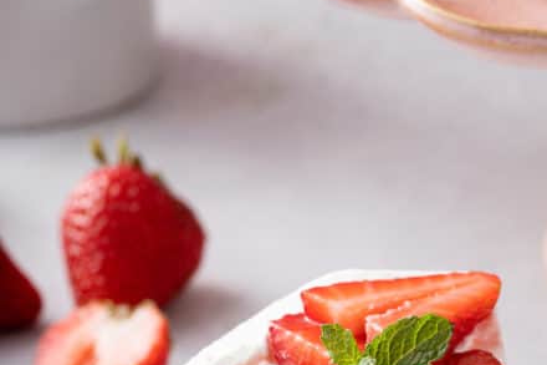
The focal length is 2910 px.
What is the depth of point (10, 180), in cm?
79.5
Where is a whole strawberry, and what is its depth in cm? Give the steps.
Pixel: (128, 233)
Endpoints: (91, 143), (158, 304)
Size in the image = √((158 - 91)² + (304 - 143)²) = 174 px
Real size ≈ 4.2 cm
Depth = focal length × real size / size in the image = 2910 × 4.2 / 174 = 70.2 cm
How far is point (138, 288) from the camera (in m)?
0.71
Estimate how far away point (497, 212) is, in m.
0.78
